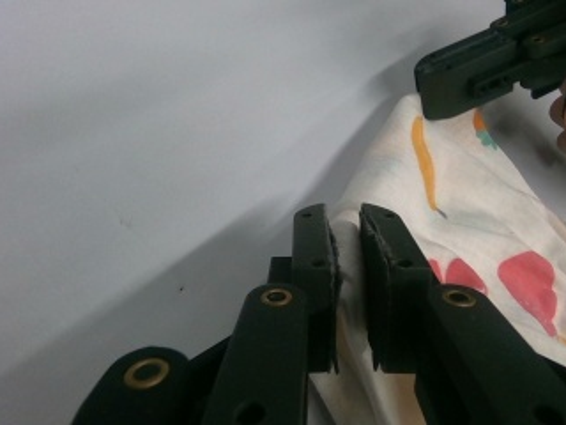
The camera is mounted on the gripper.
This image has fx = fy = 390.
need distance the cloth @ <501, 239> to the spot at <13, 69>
16.8 cm
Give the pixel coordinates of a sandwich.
I can't spot any sandwich.
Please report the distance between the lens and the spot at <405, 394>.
7.9 cm
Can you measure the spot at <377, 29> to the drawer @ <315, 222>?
I'd need a view that shows the drawer, and this one doesn't.
